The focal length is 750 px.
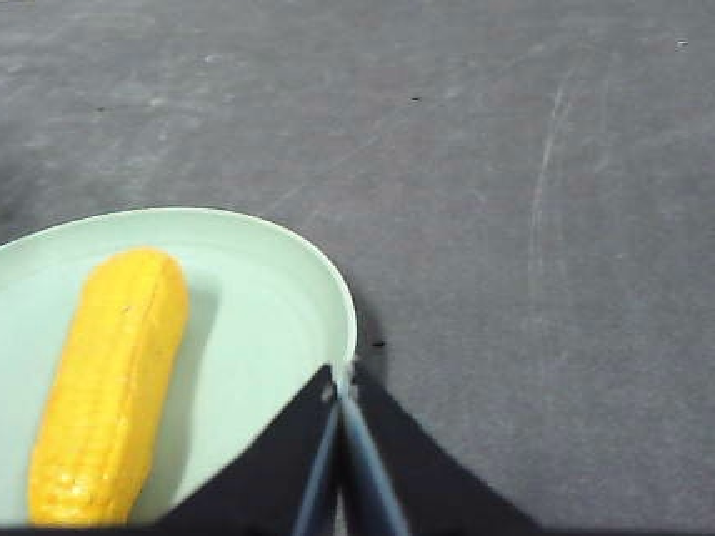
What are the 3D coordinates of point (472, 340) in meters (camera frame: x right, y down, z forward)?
(0.048, 0.030, 0.314)

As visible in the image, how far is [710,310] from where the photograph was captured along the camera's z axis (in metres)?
0.32

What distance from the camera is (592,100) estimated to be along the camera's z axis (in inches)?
19.14

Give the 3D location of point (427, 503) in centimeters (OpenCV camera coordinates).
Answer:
(0.8, 2.6, 8.5)

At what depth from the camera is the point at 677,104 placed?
47.2 centimetres

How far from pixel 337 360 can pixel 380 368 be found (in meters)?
0.03

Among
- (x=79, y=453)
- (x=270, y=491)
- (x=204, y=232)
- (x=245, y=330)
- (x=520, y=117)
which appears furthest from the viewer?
(x=520, y=117)

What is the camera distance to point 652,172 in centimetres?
40.9

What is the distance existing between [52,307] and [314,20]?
411 millimetres

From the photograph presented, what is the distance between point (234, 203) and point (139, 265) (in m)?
0.12

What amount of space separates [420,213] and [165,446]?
0.603 feet

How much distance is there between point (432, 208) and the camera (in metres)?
0.40

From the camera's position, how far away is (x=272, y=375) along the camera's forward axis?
30.0 cm

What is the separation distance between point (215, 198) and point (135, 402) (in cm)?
18.8

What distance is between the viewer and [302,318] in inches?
12.52

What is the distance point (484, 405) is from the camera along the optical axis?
285 millimetres

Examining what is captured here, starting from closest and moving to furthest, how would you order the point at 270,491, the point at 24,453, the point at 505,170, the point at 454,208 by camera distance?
the point at 270,491
the point at 24,453
the point at 454,208
the point at 505,170

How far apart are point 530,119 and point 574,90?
0.05 m

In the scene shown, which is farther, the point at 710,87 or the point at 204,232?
the point at 710,87

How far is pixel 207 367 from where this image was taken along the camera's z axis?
308 millimetres

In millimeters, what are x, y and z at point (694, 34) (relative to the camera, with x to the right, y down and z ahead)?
(251, -175, 562)

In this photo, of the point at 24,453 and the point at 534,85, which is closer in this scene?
the point at 24,453
